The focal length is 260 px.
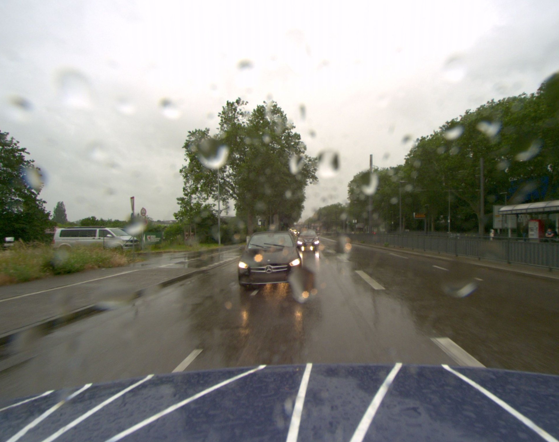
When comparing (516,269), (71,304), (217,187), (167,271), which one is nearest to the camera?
(71,304)

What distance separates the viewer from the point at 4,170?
36.3 m

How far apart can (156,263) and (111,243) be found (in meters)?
7.51

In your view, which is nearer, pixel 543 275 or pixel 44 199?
pixel 543 275

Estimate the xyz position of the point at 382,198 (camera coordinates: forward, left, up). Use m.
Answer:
(67.82, -27.82, 6.06)

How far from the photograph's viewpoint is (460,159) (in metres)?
33.3

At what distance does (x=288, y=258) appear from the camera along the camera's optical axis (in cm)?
726

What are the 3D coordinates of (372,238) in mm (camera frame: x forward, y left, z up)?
(23282, -8624, -1600)

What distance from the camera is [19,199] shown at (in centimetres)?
3678

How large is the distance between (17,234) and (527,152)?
57.4m

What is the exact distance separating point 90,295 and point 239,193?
2933 centimetres

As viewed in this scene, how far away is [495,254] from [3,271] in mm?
16464

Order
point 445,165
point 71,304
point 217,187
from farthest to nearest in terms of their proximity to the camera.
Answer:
point 445,165 → point 217,187 → point 71,304

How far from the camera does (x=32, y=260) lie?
36.2 ft

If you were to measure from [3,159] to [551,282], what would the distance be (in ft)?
168

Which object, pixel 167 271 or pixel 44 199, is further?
pixel 44 199

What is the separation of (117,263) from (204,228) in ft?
68.6

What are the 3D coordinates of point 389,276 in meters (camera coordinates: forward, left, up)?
(8.67, -3.86, -1.90)

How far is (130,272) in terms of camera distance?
11.0m

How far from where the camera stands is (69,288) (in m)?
8.15

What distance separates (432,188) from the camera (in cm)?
5088

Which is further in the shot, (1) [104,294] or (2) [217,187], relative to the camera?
(2) [217,187]

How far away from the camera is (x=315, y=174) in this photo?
38021 millimetres
